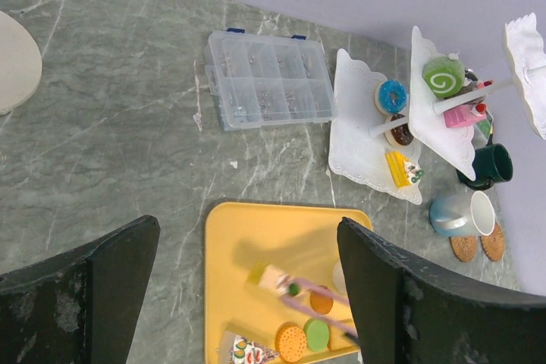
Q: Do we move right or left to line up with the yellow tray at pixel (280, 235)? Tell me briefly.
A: The yellow tray at pixel (280, 235)? right.
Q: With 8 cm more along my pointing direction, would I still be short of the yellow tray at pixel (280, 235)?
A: Yep
